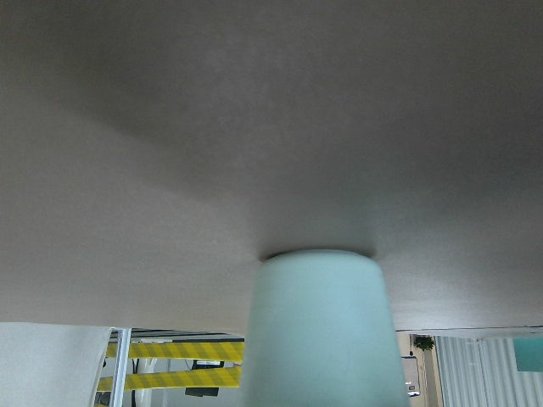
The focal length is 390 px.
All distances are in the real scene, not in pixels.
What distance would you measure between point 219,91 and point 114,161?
1.47 inches

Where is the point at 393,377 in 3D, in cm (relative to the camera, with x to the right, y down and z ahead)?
(4.3, 6.2, 14.1)

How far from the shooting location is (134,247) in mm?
164

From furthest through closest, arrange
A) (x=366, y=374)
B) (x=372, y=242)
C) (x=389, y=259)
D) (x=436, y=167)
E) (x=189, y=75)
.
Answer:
(x=389, y=259), (x=372, y=242), (x=366, y=374), (x=436, y=167), (x=189, y=75)

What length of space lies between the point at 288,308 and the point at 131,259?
81 millimetres

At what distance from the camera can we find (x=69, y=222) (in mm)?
133

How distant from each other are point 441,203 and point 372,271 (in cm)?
5.9

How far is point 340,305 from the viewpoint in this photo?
14.9 cm

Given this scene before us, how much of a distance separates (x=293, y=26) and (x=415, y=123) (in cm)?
3.3

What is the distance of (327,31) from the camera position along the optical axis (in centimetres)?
5.3

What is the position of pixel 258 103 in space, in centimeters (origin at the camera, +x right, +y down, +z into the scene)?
(-0.2, -1.8, 6.9)

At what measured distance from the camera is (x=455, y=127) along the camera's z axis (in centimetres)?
7.6

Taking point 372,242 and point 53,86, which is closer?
point 53,86

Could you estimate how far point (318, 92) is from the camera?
66mm

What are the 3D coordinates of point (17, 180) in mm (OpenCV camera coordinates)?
(-65, -7, 100)

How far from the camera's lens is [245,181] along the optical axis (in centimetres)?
10.0

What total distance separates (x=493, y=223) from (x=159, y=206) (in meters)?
0.108

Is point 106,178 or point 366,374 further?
point 366,374

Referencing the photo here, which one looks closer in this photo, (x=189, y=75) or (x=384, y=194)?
(x=189, y=75)

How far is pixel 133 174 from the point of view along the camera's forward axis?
96 millimetres

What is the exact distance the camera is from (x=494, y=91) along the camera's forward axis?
65mm

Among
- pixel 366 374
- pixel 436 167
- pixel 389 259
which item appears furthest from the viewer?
pixel 389 259
